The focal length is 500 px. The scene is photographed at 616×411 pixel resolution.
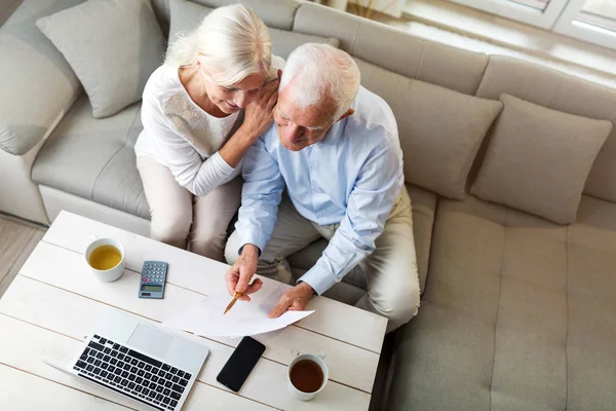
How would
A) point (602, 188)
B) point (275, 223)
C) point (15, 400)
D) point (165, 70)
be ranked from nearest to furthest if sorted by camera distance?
point (15, 400) → point (165, 70) → point (275, 223) → point (602, 188)

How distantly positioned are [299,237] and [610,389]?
3.77 feet

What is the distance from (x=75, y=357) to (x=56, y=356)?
5 centimetres

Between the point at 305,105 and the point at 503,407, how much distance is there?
115 centimetres

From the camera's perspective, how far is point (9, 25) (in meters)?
1.86

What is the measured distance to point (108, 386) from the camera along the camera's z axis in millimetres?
1239

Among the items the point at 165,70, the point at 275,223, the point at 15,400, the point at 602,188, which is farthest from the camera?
the point at 602,188

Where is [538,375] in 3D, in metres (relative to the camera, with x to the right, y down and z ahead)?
(0.76, 0.56, 1.67)

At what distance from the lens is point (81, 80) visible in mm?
1841

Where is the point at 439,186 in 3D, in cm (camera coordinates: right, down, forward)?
(52, -7, 198)

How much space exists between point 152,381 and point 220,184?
0.68 metres

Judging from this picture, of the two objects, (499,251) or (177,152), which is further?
(499,251)

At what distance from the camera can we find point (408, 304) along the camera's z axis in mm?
1660

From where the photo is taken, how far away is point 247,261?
4.98 ft

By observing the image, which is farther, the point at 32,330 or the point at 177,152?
the point at 177,152

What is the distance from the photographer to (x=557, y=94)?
1.89m

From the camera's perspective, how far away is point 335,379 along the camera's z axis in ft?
4.41

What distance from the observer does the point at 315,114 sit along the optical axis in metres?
1.20

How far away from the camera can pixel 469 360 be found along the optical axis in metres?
1.67

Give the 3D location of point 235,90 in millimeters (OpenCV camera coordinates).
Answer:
(-188, -297, 1309)

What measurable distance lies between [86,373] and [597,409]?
154 centimetres

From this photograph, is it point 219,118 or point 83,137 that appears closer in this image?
point 219,118

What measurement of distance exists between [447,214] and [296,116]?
1.03 meters
